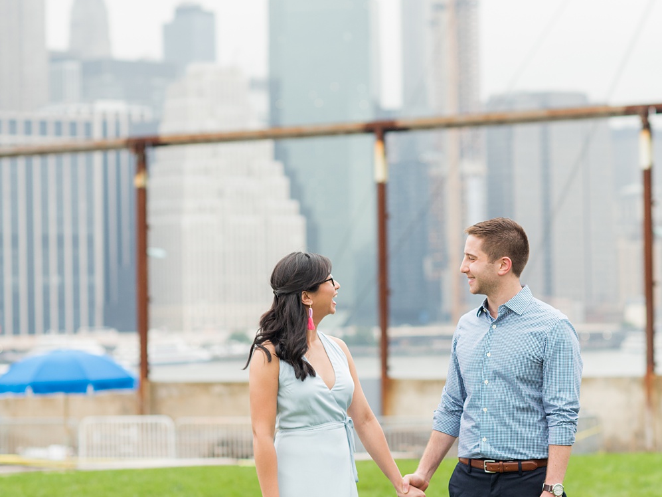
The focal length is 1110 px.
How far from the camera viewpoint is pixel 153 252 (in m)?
19.1

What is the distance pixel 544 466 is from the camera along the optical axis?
15.0 ft

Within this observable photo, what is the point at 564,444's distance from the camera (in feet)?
14.5

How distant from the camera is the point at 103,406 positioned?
17838 millimetres

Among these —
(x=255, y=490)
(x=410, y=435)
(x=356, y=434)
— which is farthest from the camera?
(x=410, y=435)

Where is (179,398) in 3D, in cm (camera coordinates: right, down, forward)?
(-233, 233, 1734)

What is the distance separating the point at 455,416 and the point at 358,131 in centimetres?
1217

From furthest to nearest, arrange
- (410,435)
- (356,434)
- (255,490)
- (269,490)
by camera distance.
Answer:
(410,435)
(255,490)
(356,434)
(269,490)

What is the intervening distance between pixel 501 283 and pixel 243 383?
489 inches

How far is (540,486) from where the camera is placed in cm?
453

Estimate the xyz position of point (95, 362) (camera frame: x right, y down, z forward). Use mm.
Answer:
(-4584, 2233, 22097)

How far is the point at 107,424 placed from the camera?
17432 mm

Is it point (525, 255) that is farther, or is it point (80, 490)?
point (80, 490)

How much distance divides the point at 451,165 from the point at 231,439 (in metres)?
42.7

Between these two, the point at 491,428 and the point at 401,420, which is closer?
the point at 491,428

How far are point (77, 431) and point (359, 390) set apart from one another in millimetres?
13813

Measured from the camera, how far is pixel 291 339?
180 inches

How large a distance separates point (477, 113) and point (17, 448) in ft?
29.3

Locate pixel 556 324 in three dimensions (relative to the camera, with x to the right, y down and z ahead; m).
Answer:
(0.95, 0.32, 4.62)

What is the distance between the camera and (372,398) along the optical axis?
5035 cm

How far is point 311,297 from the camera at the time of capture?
15.3 feet

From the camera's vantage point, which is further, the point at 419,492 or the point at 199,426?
the point at 199,426

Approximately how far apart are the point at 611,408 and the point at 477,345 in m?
11.6
